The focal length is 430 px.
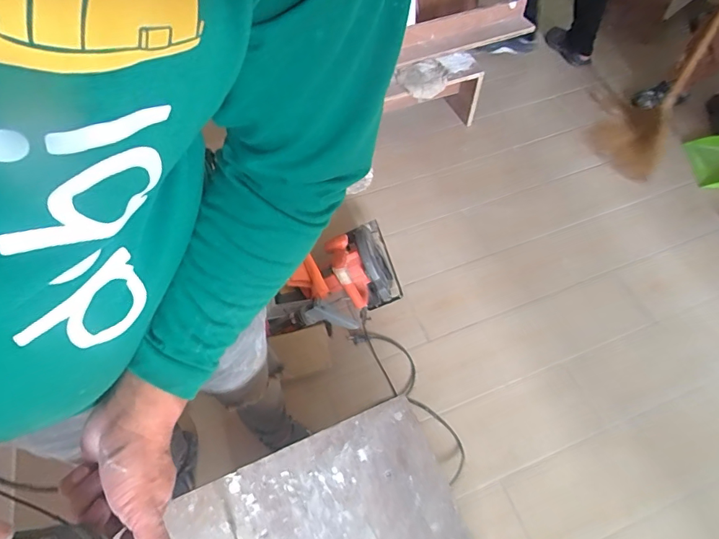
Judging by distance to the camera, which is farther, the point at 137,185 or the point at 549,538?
the point at 549,538

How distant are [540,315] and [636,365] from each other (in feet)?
0.956

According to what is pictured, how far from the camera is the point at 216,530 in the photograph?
0.510 metres

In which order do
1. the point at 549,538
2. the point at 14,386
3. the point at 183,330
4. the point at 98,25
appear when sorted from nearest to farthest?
the point at 98,25
the point at 14,386
the point at 183,330
the point at 549,538

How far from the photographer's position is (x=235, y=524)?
1.681 ft

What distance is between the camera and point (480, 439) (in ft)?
3.677

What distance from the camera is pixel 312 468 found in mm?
544

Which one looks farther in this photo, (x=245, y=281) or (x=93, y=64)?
(x=245, y=281)

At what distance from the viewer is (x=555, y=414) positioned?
114.4 cm

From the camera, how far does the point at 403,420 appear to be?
22.37 inches

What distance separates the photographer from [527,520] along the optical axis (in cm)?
100.3

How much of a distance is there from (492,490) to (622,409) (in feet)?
1.288

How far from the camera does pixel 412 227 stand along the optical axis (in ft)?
6.042

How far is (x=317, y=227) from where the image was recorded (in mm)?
357

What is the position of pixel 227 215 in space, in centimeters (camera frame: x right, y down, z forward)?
(-10.4, -4.3, 34.1)

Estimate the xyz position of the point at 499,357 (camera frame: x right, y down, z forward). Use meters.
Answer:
(0.419, 0.263, 1.296)

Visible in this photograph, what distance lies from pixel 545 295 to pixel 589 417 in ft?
1.454

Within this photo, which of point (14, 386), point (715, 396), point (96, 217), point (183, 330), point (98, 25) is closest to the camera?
point (98, 25)

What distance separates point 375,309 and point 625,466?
73.5 centimetres

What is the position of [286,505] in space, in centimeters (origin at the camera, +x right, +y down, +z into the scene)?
(-8.8, 28.6, 52.3)

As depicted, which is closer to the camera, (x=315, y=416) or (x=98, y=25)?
(x=98, y=25)

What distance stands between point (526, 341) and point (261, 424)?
2.696ft

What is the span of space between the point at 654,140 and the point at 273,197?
55.15 inches
